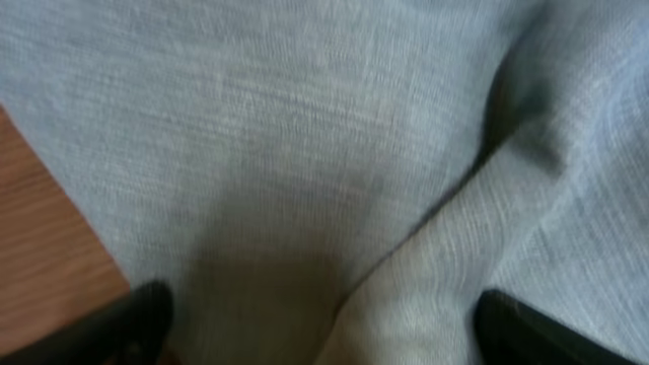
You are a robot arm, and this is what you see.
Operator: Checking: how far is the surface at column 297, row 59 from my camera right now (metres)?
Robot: The depth is 0.117 metres.
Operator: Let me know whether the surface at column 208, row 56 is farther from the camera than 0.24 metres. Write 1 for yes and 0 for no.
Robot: 0
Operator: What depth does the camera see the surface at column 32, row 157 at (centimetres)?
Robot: Approximately 10.9 centimetres.
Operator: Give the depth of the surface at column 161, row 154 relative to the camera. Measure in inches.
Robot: Approximately 4.3 inches.
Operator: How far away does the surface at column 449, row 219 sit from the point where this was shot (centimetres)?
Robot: Roughly 10.6 centimetres from the viewpoint.
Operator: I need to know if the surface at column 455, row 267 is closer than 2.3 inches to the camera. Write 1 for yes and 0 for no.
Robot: 0
